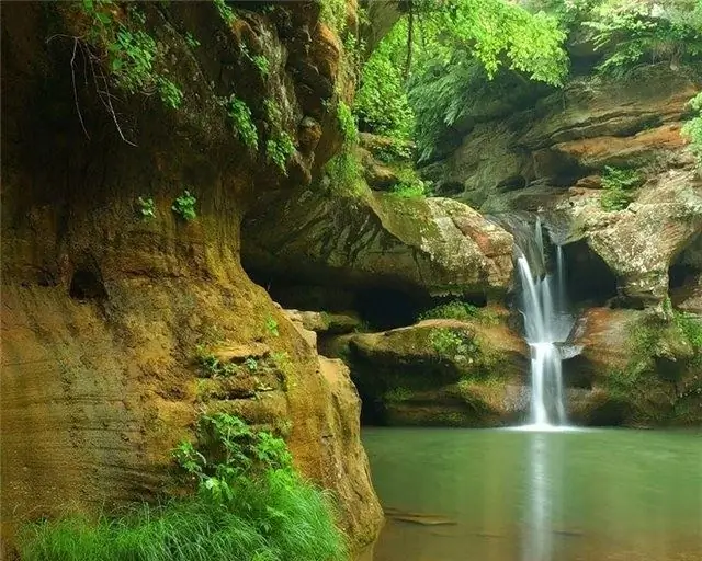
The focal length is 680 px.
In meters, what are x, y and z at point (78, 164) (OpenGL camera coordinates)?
(-2.22, 0.94, -5.56)

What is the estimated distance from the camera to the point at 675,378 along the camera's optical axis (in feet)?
52.7

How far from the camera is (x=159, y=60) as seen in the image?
5.48 meters

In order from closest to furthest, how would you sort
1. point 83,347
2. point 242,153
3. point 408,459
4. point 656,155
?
1. point 83,347
2. point 242,153
3. point 408,459
4. point 656,155

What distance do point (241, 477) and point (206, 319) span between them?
1.54m

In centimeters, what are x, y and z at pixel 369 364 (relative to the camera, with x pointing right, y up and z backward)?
(43, -199, -1622)

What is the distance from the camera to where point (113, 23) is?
4988mm

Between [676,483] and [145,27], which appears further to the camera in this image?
[676,483]

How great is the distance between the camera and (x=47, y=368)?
16.1 ft

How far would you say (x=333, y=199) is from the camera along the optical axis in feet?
45.4

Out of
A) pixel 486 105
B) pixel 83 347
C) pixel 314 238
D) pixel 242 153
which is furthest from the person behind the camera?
pixel 486 105

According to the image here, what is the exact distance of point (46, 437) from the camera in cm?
474

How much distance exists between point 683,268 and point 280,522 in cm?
1674

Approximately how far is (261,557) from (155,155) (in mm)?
3462

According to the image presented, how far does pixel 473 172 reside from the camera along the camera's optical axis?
909 inches

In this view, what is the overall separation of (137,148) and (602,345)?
13.2m

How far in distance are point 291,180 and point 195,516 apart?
427 centimetres

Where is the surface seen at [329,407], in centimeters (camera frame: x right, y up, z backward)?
(-21, -122, -657)

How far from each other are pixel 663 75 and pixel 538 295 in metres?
7.50

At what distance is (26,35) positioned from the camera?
484cm

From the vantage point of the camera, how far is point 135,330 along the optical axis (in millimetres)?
5488

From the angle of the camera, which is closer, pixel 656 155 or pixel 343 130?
pixel 343 130

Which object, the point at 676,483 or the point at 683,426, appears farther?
the point at 683,426
